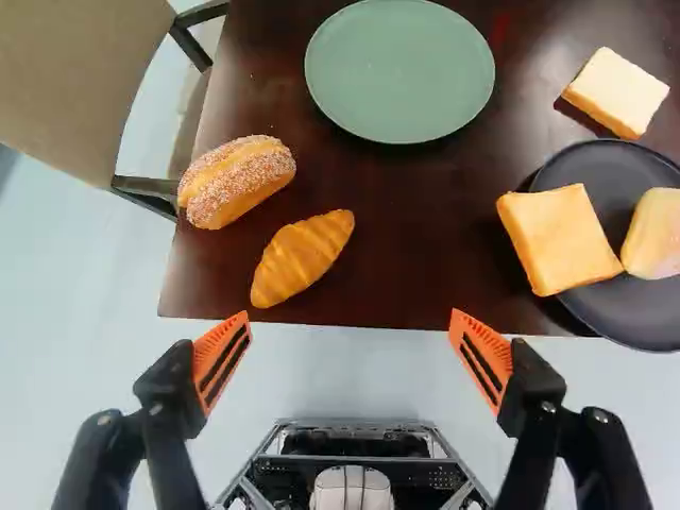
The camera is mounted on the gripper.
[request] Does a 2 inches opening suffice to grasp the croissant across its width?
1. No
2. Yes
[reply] 1
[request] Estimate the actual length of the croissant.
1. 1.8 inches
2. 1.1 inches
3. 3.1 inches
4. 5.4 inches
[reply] 4
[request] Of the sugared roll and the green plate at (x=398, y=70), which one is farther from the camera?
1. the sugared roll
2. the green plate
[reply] 2
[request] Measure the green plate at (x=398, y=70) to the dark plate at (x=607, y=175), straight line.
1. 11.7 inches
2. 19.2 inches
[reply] 1
